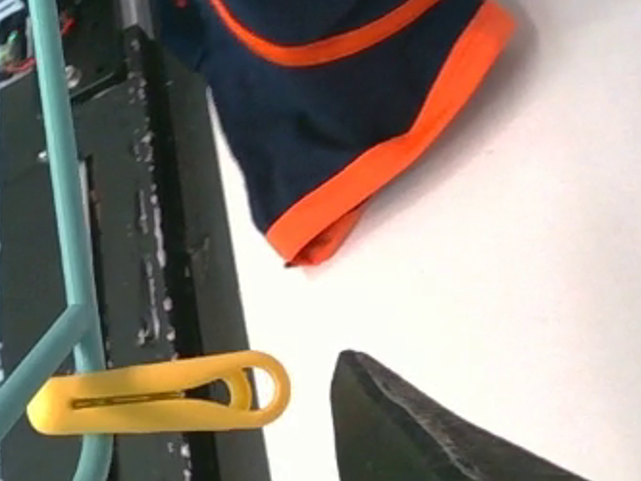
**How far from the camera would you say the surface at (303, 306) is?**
~0.411 meters

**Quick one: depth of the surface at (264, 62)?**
~0.383 meters

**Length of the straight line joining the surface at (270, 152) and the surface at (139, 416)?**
~0.281 meters

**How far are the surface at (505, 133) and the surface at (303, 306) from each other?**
~0.123 meters

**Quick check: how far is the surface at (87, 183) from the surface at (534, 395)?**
~0.290 meters

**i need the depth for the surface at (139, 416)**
~0.160 meters

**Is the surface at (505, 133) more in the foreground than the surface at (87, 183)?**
yes

